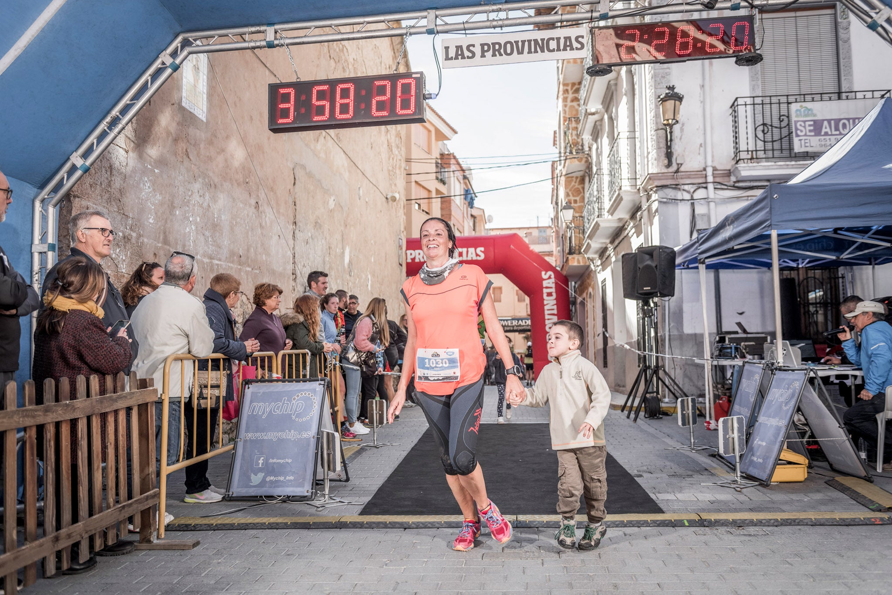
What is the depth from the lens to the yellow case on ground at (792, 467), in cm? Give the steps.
Opposite edges: (772, 475), (807, 475)
Actual size across the line of sight ≈ 29.4 cm
Size in pixels = 807 − 772 = 35 px
Focal length ≈ 720 px
Depth = focal length × actual size / size in pixels = 720 × 29.4 / 35 = 604.8 cm
